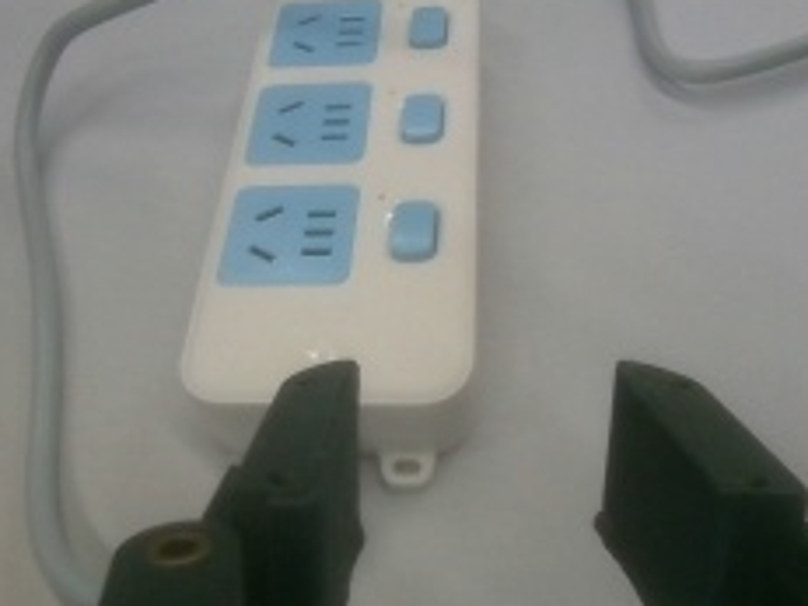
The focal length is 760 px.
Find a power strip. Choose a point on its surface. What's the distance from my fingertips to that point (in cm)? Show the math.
Where the fingertips would meet: pixel (478, 415), depth ≈ 11.2 cm
Power strip: pixel (355, 215), depth ≈ 20.2 cm
Forward = object depth − fingertip depth = 20.2 − 11.2 = 9.0 cm
Right of the fingertips ≈ -2.6 cm
Down from the fingertips ≈ -4.8 cm
Distance = √(forward² + right² + down²) = √(9.0² + (-2.6)² + (-4.8)²) = 10.5 cm
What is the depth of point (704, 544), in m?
0.074
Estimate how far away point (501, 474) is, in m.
0.193
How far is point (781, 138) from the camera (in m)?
0.244
